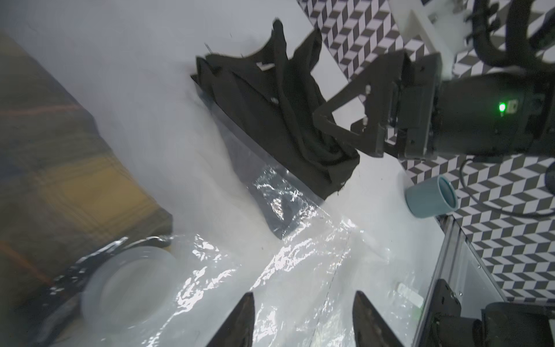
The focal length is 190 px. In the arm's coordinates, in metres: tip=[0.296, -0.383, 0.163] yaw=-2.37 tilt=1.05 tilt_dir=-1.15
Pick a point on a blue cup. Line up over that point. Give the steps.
Blue cup: pixel (429, 197)
Going straight down, the gripper lands at: (218, 288)
Offset right in the picture ≈ 0.385 m
Offset up in the picture ≈ 0.152 m
Picture right, in the arm's axes = (cos(yaw), sin(yaw)) = (cos(-2.37), sin(-2.37)) = (-0.717, -0.697)
Picture up, in the arm's axes = (-sin(yaw), cos(yaw)) = (0.697, -0.717)
Move = offset right × picture right + offset up × picture up = 0.385 × (-0.717, -0.697) + 0.152 × (0.697, -0.717) = (-0.170, -0.377) m
Target = tip + move = (0.296, -0.383) + (-0.170, -0.377) = (0.126, -0.760) m
Length of the move = √((-0.170)² + (-0.377)²) = 0.414 m
Lined up before moving (within 0.02 m)? 0.414 ≥ 0.02, so no
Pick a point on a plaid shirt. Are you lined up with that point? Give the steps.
Plaid shirt: pixel (60, 180)
Going straight down, the gripper lands at: (218, 288)
Offset right in the picture ≈ -0.125 m
Offset up in the picture ≈ 0.061 m
Picture right, in the arm's axes = (cos(yaw), sin(yaw)) = (cos(-2.37), sin(-2.37)) = (-0.717, -0.697)
Picture up, in the arm's axes = (-sin(yaw), cos(yaw)) = (0.697, -0.717)
Move = offset right × picture right + offset up × picture up = -0.125 × (-0.717, -0.697) + 0.061 × (0.697, -0.717) = (0.132, 0.043) m
Target = tip + move = (0.296, -0.383) + (0.132, 0.043) = (0.428, -0.340) m
Length of the move = √(0.132² + 0.043²) = 0.139 m
Lined up (within 0.02 m)? 0.139 ≥ 0.02, so no
